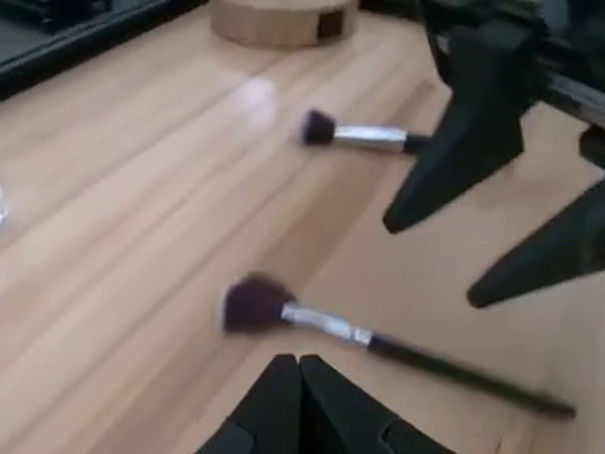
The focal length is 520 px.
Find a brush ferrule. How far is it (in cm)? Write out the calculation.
Location: (302, 316)
Opposite edges: (282, 310), (371, 337)
Span in pixels = sqrt((371 - 282)^2 + (337 - 310)^2) = 93 px
Actual span: about 4.2 cm
Distance from the camera = focal length * actual span / span in pixels = 520 * 4.2 / 93 = 23.5 cm
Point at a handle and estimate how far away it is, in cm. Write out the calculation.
Location: (398, 352)
Opposite edges: (370, 342), (575, 415)
Span in pixels = sqrt((575 - 370)^2 + (415 - 342)^2) = 218 px
Actual span: about 8.5 cm
Distance from the camera = focal length * actual span / span in pixels = 520 * 8.5 / 218 = 20.3 cm
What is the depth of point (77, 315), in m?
0.24
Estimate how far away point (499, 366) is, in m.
0.22
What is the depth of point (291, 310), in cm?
24.0
